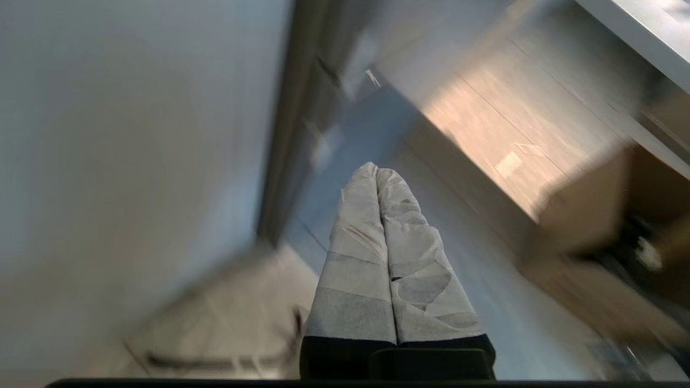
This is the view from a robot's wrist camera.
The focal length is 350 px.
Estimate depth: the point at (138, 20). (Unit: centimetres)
26.6 centimetres
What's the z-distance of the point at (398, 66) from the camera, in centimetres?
62.4 centimetres
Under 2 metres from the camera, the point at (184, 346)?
Yep
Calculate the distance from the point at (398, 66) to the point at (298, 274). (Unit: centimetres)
78.2 centimetres
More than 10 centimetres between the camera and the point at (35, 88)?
Yep
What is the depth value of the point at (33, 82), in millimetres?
233 millimetres
